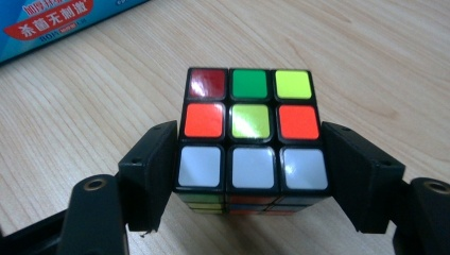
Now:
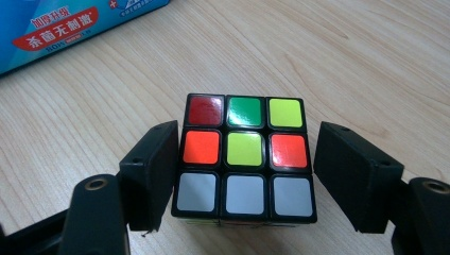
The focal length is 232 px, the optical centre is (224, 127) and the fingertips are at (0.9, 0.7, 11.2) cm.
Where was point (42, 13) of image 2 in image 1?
[35, 0]
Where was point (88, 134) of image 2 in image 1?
[84, 123]
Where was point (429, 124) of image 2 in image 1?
[439, 104]
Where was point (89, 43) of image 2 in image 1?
[84, 33]
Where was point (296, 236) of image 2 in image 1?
[307, 222]
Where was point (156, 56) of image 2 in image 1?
[154, 44]
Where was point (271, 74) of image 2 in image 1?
[273, 59]
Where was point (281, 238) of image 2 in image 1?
[291, 224]
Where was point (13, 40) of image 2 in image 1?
[5, 28]
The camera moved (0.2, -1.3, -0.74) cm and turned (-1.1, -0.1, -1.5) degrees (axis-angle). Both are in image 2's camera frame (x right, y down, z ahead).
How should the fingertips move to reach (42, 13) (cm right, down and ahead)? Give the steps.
In image 1: (35, 0)
Lens distortion: small
With the camera's turn undone = (35, 0) rotated by (1.1, 0.1, 1.5) degrees = (37, -11)
Shift in y = -11 - 13 = -24 px
Pixels from centre = -11 - 127 = -138 px
Depth = (focal length * move down - pixels from centre * move ahead) / shift = (232 * (-1.3) - (-138) * (-0.74)) / (-24) = (-301.6 - 102.12) / (-24) = -403.72 / (-24) = 16.8 cm
Right of the camera = (x - centre x) * depth / focal length = (42 - 224) * 16.8 / 232 = -13.2 cm
Down from the camera = (y - centre y) * depth / focal length = (13 - 127) * 16.8 / 232 = -8.3 cm
From the fingertips = (right, down, depth) - fingertips = (-13.2, -8.3, 16.8) - (0.9, 0.7, 11.2) = (-14.1, -9.0, 5.6) cm
If I closed now, would that point be between the fingertips? no
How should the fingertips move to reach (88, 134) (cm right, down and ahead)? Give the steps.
In image 1: (84, 123)
Lens distortion: small
With the camera's turn undone = (84, 123) rotated by (1.1, 0.1, 1.5) degrees = (85, 115)
Shift in y = 115 - 134 = -19 px
Pixels from centre = 115 - 127 = -12 px
Depth = (focal length * move down - pixels from centre * move ahead) / shift = (232 * (-1.3) - (-12) * (-0.74)) / (-19) = (-301.6 - 8.88) / (-19) = -310.48 / (-19) = 16.3 cm
Right of the camera = (x - centre x) * depth / focal length = (88 - 224) * 16.3 / 232 = -9.6 cm
Down from the camera = (y - centre y) * depth / focal length = (134 - 127) * 16.3 / 232 = 0.5 cm
From the fingertips = (right, down, depth) - fingertips = (-9.6, 0.5, 16.3) - (0.9, 0.7, 11.2) = (-10.5, -0.2, 5.1) cm
If I closed now, would that point be between the fingertips? no
